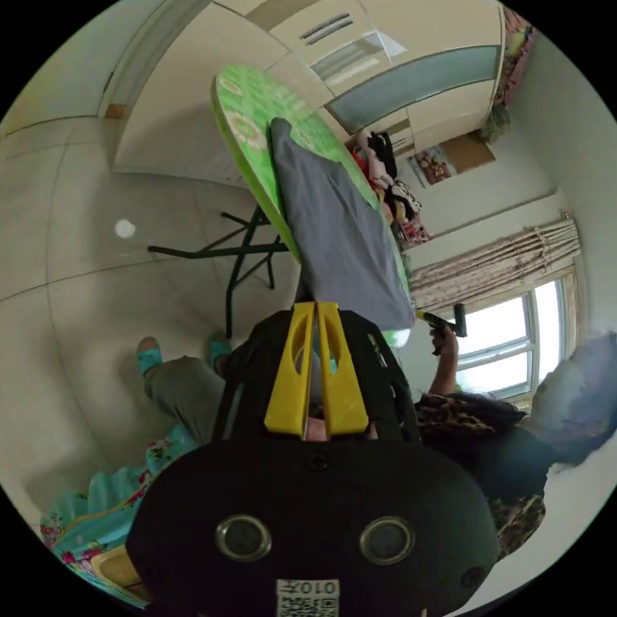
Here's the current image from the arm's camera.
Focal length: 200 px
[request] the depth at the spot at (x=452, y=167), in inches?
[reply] 72.4 inches
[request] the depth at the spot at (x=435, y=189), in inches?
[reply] 81.6 inches
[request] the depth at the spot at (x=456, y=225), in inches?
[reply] 81.0 inches
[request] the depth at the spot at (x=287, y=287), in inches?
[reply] 68.4 inches
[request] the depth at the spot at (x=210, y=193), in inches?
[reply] 49.6 inches
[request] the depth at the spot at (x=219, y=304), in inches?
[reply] 46.0 inches
